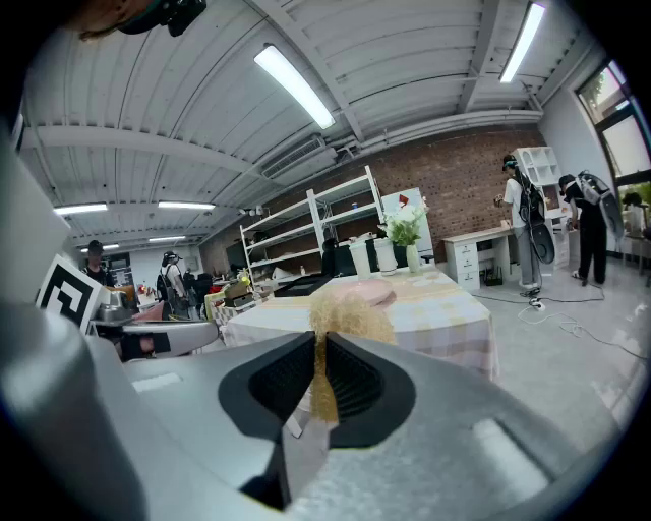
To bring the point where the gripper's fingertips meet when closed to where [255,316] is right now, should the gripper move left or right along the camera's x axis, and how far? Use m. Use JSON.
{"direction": "left", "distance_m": 0.246}

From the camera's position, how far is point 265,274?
3.227m

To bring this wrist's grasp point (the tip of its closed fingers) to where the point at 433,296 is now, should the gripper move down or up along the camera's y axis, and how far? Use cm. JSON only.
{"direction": "down", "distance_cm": 5.8}

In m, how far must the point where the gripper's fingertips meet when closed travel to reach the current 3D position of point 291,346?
0.025

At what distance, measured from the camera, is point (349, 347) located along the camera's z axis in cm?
8.0

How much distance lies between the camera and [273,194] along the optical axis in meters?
3.444

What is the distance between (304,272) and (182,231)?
15.288ft

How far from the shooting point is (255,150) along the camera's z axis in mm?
2176

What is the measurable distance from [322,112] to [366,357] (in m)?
2.111

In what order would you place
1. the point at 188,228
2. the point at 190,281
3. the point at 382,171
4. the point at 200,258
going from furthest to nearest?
1. the point at 200,258
2. the point at 188,228
3. the point at 190,281
4. the point at 382,171

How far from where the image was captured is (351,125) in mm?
1877

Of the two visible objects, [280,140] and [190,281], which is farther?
[190,281]

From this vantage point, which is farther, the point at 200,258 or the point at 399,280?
the point at 200,258

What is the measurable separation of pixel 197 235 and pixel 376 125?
6027 mm

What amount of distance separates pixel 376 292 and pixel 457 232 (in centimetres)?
258.0

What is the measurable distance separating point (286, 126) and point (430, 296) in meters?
2.651

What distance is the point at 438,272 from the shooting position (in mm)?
531

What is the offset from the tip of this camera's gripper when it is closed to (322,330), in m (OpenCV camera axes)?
(0.008, 0.004, 0.004)

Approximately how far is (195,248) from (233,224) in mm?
2424

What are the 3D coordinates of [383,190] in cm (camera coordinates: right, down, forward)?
(109.1, -114.6, 248.4)

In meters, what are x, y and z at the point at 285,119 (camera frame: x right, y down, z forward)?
(-0.517, -1.919, 1.713)

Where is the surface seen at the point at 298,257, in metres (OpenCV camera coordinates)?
(-0.498, 0.046, 3.214)

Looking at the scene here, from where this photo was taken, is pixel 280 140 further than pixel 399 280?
Yes

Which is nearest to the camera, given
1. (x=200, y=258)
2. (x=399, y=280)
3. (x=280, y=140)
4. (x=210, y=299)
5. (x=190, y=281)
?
(x=399, y=280)

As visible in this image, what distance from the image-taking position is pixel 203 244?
5.097 meters

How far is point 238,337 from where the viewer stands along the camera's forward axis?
50.6 cm

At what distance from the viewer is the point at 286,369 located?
0.235ft
